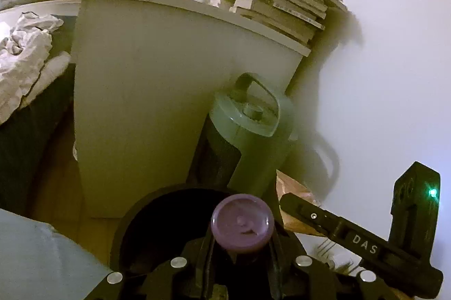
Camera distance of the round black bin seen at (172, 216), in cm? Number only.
30.9
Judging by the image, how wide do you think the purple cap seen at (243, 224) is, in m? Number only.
0.029
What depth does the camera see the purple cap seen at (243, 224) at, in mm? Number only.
96
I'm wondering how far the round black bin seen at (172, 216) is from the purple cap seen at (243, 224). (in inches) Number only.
9.5
